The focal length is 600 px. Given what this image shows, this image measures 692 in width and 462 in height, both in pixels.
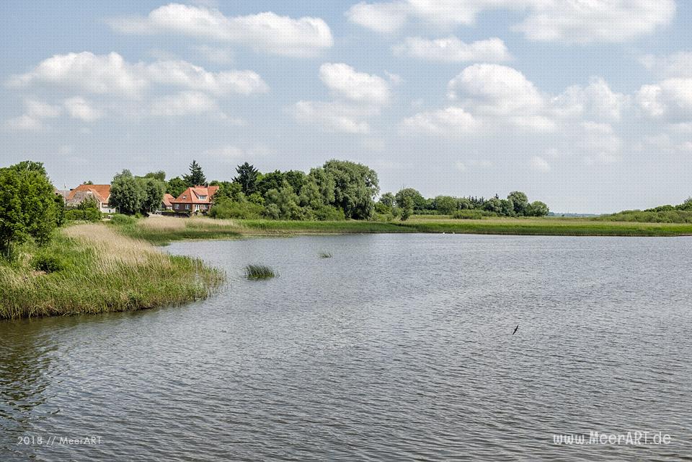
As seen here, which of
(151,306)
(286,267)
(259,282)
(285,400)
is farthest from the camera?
(286,267)

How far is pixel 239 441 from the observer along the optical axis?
10961 millimetres

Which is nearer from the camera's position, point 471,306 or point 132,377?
point 132,377

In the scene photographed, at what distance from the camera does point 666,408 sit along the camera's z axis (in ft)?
41.4

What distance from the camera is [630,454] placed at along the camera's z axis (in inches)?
407

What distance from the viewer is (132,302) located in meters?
23.2

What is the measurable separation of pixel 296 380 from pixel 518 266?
31.8 meters

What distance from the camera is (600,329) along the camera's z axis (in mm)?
20797

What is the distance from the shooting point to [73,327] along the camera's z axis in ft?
65.8

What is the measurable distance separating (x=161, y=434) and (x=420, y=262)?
36090mm

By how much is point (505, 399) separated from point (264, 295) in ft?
55.0

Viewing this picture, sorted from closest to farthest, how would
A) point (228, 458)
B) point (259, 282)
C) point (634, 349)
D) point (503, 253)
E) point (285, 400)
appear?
1. point (228, 458)
2. point (285, 400)
3. point (634, 349)
4. point (259, 282)
5. point (503, 253)

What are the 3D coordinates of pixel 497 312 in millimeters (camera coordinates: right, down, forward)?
(6181, 3303, 24609)

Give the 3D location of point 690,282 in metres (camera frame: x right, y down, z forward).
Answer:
(19.51, 2.92, 34.25)

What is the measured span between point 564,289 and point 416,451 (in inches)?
918

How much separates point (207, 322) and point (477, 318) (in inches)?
397

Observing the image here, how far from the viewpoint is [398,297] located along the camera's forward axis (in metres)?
28.2

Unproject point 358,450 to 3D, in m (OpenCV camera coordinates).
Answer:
(0.22, 3.83, 10.55)

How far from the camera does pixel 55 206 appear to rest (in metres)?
29.0

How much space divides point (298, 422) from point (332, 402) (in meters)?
1.33

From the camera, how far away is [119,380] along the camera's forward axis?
1459cm

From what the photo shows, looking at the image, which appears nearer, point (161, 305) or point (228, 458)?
point (228, 458)

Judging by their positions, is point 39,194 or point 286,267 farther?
point 286,267
